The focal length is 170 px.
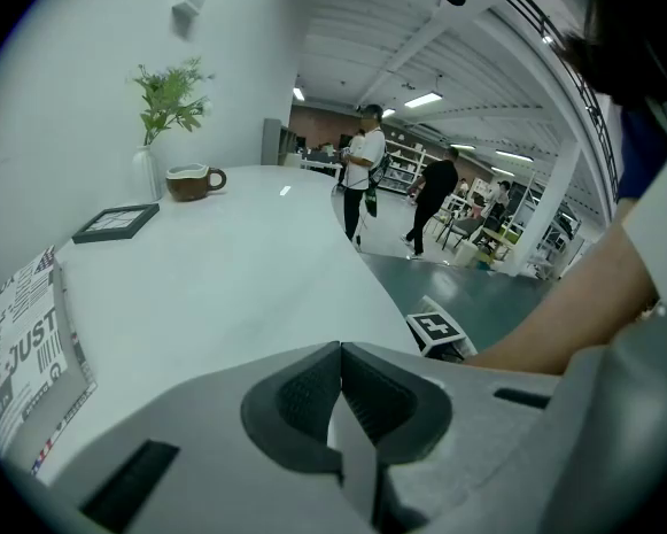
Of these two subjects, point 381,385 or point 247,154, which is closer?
point 381,385

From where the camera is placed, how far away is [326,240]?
0.286 meters

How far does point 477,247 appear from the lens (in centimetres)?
228.3

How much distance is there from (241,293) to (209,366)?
7.8 cm

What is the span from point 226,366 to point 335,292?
130mm

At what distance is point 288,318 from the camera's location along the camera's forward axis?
159 millimetres

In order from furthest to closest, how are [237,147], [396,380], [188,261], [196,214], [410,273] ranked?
1. [410,273]
2. [237,147]
3. [196,214]
4. [188,261]
5. [396,380]

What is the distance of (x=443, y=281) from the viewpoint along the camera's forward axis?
160.4 centimetres

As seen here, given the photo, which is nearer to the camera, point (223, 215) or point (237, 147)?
point (223, 215)

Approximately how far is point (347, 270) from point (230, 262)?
15.2 cm

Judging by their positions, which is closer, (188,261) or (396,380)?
(396,380)

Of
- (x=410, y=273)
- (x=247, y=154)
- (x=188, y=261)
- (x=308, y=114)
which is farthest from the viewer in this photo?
(x=308, y=114)

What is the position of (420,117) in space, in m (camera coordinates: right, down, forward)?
(2.430, -4.157, 3.577)

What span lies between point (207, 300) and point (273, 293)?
0.068 meters

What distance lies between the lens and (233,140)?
731mm

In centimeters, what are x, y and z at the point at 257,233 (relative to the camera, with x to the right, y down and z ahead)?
(-12.1, -5.2, 26.1)

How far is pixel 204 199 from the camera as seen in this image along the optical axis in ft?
1.067

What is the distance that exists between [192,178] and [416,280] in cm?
165.9

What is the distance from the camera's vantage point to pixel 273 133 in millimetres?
1073

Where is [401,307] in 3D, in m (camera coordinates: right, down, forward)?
(0.495, 0.298, 1.210)

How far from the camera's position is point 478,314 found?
51.10 inches

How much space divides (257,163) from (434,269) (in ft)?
6.578

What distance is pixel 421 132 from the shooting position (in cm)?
431.9
